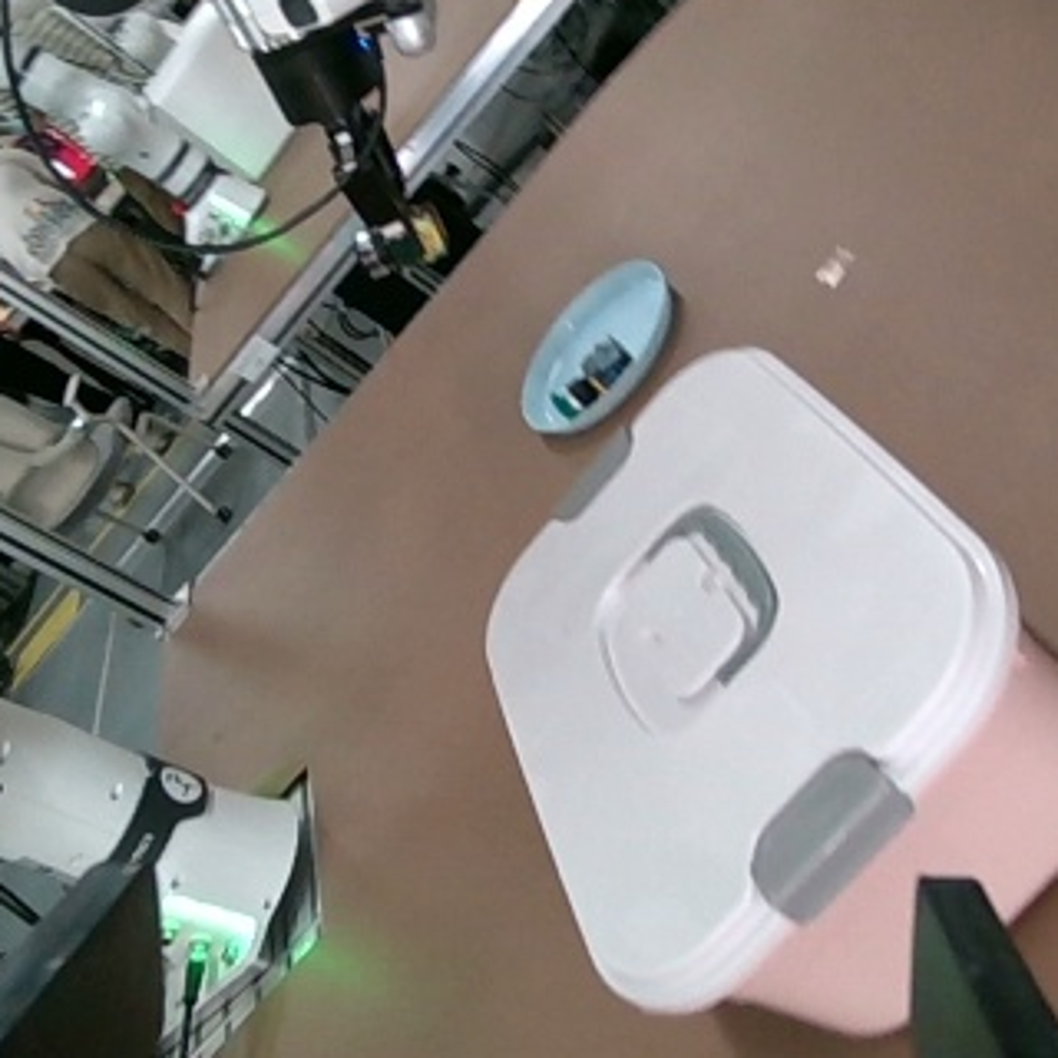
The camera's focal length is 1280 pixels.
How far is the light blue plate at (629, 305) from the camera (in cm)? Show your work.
Real size: about 18.4 cm
Edges: (535, 429), (661, 272)
Apparent size = sqrt((661 - 535)^2 + (429 - 272)^2) = 201 px
Distance from the camera = focal length * real size / apparent size = 1280 * 18.4 / 201 = 117.2 cm
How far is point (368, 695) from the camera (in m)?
1.147
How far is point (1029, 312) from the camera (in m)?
0.786
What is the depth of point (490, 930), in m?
0.838
